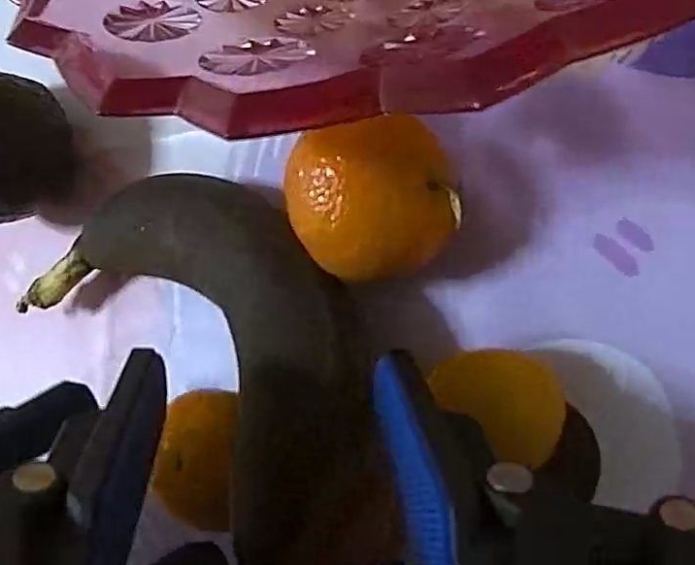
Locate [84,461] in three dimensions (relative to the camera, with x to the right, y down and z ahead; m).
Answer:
(-0.039, 0.029, 0.083)

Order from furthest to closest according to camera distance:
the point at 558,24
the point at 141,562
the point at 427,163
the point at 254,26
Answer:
the point at 141,562 → the point at 254,26 → the point at 427,163 → the point at 558,24

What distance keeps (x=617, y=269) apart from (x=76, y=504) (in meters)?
0.135

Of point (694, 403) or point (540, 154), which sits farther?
point (540, 154)

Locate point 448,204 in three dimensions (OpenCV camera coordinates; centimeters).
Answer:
(2.4, -1.8, 13.7)

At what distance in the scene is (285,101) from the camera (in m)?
0.104

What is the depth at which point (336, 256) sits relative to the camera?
138mm

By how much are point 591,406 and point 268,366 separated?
0.083 metres

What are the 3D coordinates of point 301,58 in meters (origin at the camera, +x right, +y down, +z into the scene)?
(-0.010, -0.053, 0.134)

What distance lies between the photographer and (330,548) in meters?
0.128

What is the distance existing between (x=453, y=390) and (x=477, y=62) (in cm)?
7.2

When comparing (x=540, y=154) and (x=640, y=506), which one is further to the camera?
(x=540, y=154)

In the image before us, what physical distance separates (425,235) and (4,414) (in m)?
0.123

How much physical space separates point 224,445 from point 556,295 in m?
0.093

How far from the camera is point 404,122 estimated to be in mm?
136

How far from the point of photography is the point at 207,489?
14.2cm

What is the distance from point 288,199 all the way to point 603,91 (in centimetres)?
9.4

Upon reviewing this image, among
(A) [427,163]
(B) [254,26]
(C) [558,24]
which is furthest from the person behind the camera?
(B) [254,26]

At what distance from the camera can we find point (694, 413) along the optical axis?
134mm

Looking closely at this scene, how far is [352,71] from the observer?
0.106 meters

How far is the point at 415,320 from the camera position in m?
0.163

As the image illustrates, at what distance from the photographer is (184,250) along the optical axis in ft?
0.526

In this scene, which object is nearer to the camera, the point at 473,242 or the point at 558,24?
the point at 558,24
